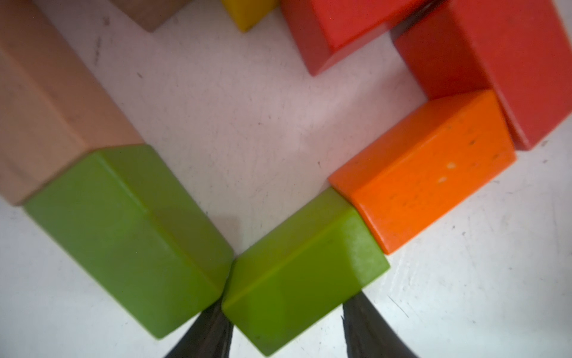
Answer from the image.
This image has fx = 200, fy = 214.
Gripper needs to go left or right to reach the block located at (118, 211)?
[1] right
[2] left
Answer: 2
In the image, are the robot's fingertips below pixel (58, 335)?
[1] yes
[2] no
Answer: 2
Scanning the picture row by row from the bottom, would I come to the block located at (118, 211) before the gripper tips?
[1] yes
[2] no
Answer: 2
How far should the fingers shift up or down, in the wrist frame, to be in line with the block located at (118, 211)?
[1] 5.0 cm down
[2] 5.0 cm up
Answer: 2
